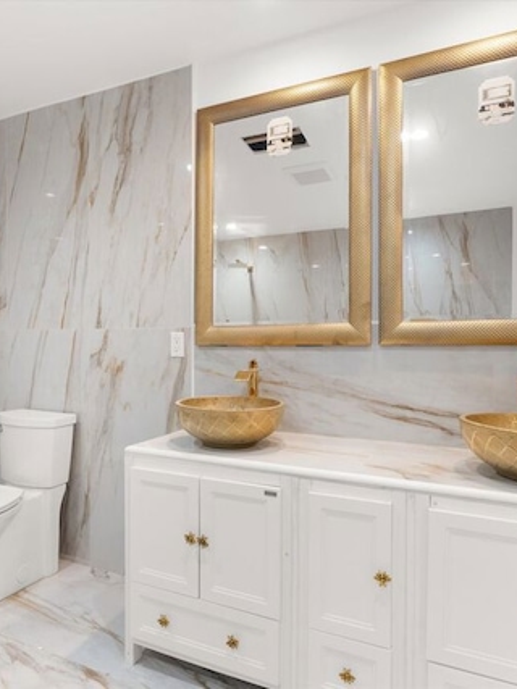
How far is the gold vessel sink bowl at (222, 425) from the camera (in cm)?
164.8
